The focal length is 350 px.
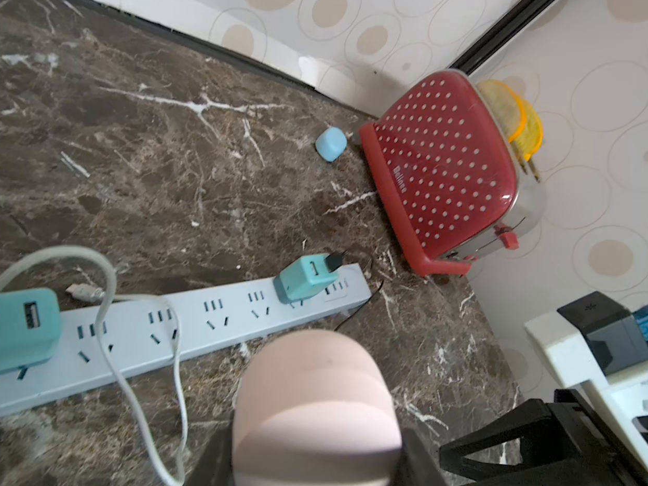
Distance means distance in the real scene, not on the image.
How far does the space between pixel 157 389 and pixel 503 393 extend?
55.7 centimetres

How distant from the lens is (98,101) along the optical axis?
1.056ft

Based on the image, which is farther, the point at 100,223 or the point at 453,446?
the point at 100,223

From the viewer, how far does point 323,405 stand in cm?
7.4

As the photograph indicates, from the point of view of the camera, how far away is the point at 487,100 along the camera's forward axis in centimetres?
50.8

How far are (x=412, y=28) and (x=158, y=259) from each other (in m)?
0.595

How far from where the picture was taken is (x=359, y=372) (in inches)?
3.33

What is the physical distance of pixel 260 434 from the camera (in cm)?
7.4

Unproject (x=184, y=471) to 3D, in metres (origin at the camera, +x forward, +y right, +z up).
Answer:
(0.236, -0.097, -0.149)

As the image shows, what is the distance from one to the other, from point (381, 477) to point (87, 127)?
1.135 ft

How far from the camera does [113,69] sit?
35.0cm

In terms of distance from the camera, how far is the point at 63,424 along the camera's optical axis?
0.672ft

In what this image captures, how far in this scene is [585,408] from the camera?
23.7 cm

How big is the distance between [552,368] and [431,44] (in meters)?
0.658

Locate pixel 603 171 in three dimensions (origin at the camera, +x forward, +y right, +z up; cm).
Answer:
(60.7, 47.0, 11.2)

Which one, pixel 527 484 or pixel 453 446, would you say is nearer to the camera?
pixel 527 484

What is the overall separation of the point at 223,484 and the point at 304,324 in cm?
29.4

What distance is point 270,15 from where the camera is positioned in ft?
1.760

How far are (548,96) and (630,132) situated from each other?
0.460 feet

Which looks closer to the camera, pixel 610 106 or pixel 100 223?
pixel 100 223

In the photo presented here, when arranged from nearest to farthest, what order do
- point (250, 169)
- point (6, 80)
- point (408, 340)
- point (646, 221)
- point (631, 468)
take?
point (631, 468) < point (6, 80) < point (250, 169) < point (408, 340) < point (646, 221)

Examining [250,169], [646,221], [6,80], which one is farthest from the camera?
[646,221]

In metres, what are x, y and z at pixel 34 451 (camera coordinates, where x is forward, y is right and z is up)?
(0.192, -0.167, -0.112)
